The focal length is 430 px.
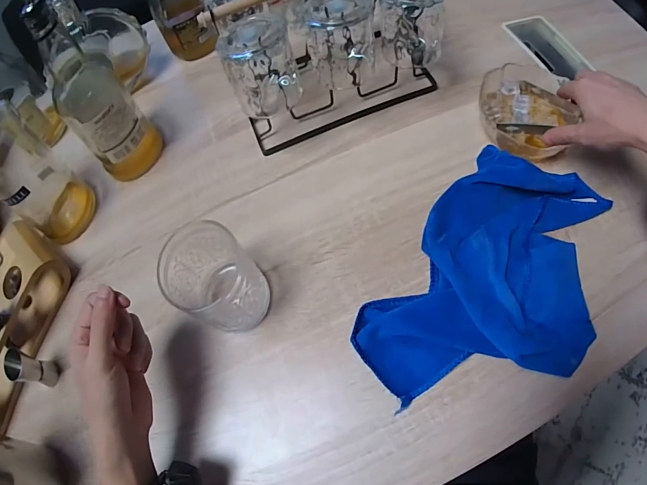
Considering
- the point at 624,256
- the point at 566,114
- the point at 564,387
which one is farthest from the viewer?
the point at 566,114

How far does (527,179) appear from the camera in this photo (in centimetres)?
38.6

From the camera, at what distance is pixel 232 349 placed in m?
0.408

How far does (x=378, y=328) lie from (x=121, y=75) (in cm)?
50.0

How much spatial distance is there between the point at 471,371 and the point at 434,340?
1.80 inches

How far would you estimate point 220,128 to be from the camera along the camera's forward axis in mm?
526

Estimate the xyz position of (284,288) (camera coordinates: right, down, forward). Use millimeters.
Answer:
(-40, 45, 425)

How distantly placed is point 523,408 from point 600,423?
93.6cm

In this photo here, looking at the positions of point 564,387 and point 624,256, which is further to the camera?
point 624,256

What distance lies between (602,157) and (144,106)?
630 millimetres

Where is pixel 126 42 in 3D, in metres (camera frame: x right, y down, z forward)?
(-0.305, -0.280, 0.525)

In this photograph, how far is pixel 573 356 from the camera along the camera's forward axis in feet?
1.067

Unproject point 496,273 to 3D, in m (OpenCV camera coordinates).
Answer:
(0.152, 0.029, 0.352)

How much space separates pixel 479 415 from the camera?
0.343 meters

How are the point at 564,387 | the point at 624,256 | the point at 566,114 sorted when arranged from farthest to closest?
the point at 566,114
the point at 624,256
the point at 564,387

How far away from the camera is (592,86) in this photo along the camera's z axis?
32.2 centimetres

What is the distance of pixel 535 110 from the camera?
17.38 inches

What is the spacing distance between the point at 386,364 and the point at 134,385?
22.4 cm

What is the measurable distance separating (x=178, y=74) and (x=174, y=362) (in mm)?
412

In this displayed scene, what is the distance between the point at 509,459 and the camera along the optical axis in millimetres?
453

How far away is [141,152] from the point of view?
48.9 centimetres

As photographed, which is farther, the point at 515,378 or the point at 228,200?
the point at 228,200
